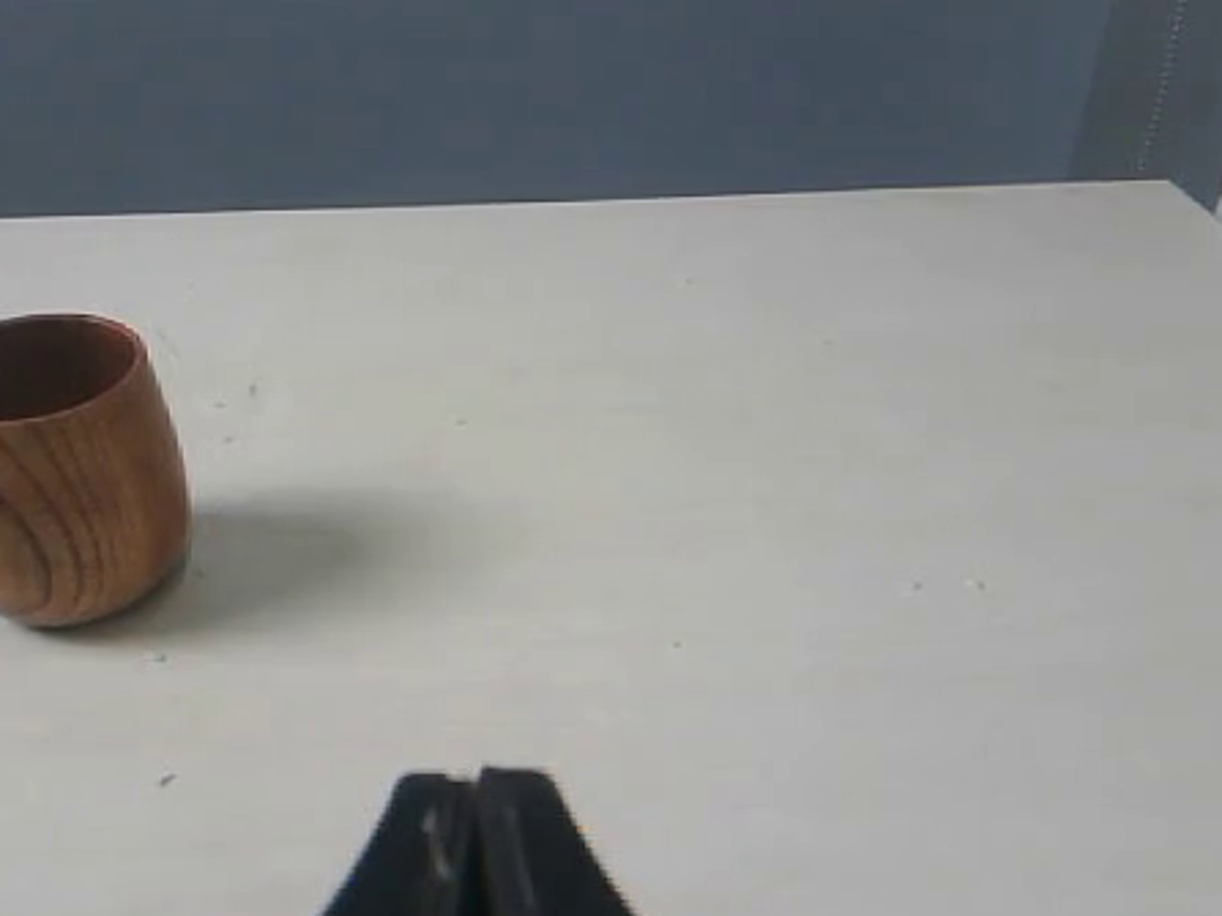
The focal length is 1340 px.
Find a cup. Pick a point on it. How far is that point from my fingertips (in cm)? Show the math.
Where the fingertips would meet: at (479, 866), depth ≈ 12.0 cm
Cup: at (42, 447), depth ≈ 35.9 cm
Ahead = object depth − fingertip depth = 35.9 − 12.0 = 23.9 cm
Right of the fingertips ≈ -11.7 cm
Down from the fingertips ≈ -4.8 cm
Straight-line distance = √(ahead² + right² + down²) = √(23.9² + (-11.7)² + (-4.8)²) = 27.0 cm
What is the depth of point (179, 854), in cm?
33.4
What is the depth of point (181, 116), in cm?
87.3
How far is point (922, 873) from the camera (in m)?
0.33
